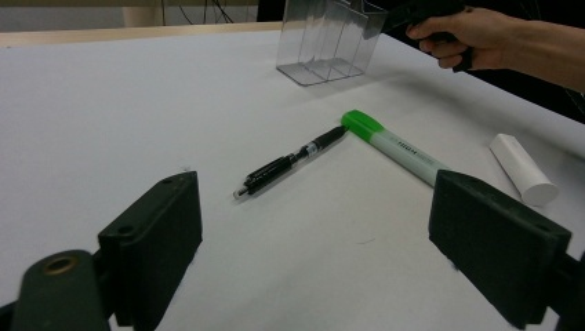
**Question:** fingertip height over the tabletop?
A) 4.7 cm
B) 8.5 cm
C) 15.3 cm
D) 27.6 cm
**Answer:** B

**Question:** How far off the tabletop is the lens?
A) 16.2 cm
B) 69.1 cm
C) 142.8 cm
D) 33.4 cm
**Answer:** A

